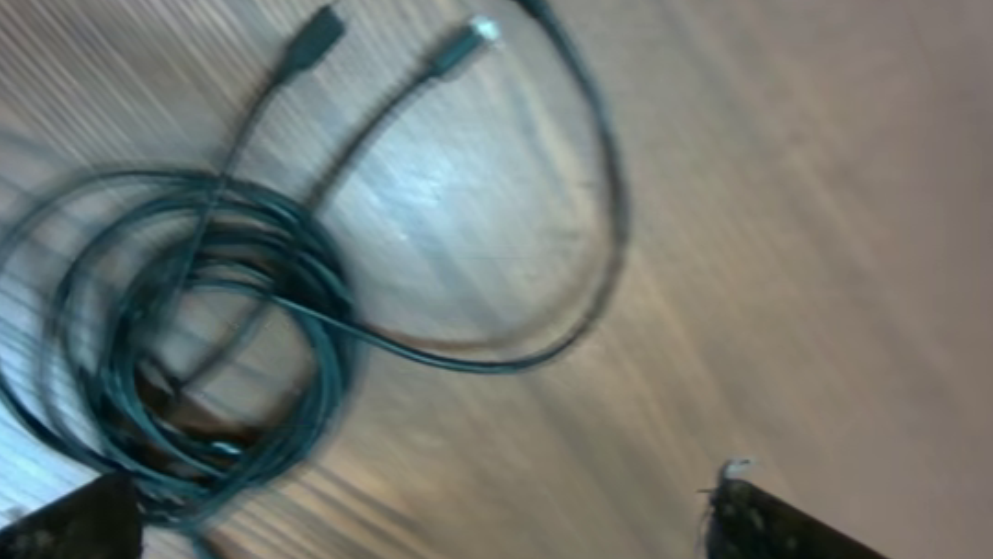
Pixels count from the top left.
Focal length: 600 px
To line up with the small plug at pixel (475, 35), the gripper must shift right.
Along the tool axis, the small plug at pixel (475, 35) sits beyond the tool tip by 19.4cm.
